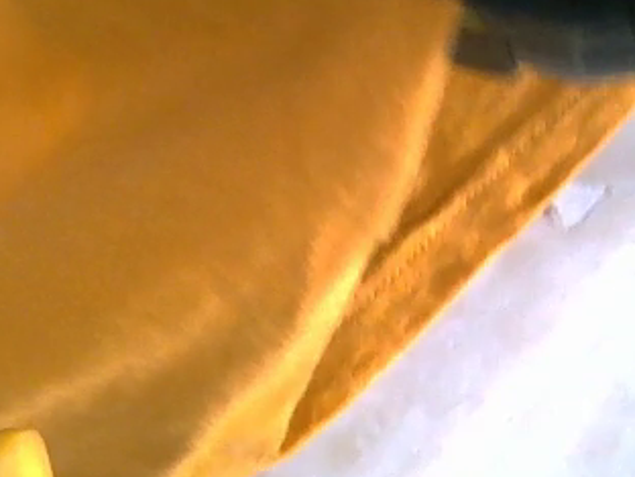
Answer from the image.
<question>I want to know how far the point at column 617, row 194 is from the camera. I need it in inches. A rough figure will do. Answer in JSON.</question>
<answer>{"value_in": 8}</answer>
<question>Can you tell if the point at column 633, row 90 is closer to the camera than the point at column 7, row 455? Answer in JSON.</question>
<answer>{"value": false}</answer>
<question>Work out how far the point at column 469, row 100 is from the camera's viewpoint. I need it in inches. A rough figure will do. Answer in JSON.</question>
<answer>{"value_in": 8}</answer>
